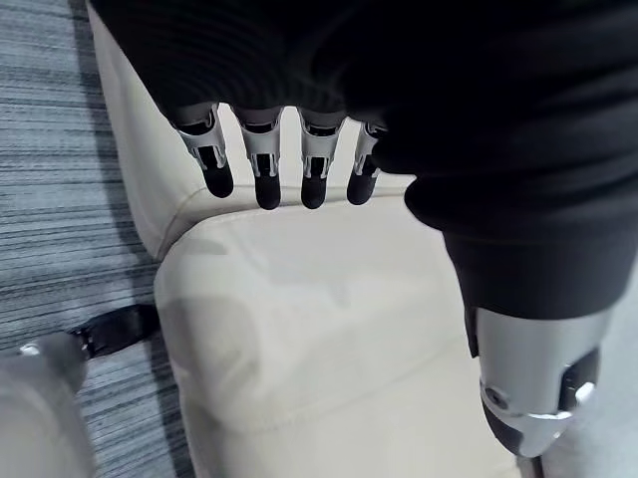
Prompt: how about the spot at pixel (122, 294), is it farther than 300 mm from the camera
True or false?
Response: True.

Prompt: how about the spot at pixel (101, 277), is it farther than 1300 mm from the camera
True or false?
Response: False.

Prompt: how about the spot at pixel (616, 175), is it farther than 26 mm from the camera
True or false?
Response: True.

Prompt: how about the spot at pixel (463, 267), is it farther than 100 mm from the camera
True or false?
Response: False.

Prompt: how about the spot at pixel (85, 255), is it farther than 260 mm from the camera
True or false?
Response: True.

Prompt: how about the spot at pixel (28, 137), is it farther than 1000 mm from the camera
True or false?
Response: False.

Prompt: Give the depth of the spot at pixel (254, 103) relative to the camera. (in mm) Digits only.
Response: 82

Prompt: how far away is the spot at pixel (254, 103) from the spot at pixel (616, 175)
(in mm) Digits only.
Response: 79

